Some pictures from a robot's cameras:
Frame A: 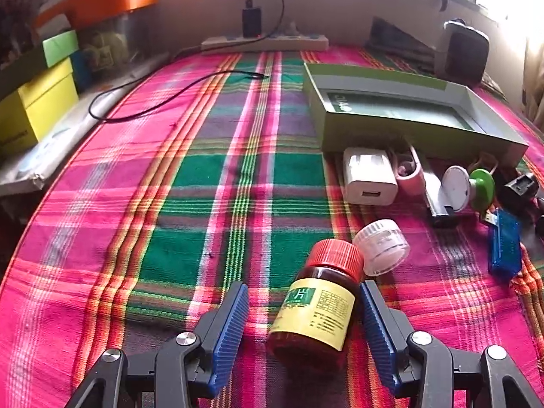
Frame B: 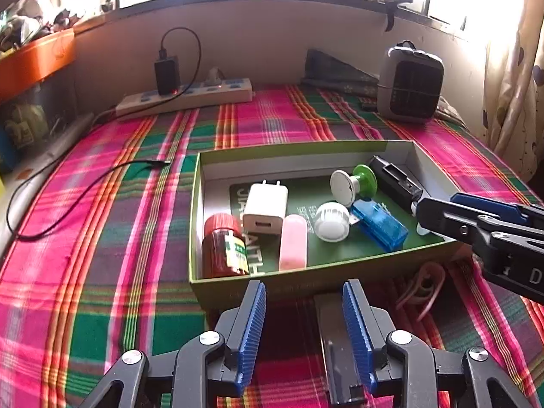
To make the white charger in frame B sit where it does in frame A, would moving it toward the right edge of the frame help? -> yes
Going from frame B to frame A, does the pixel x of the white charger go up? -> yes
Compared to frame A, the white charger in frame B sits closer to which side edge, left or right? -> left
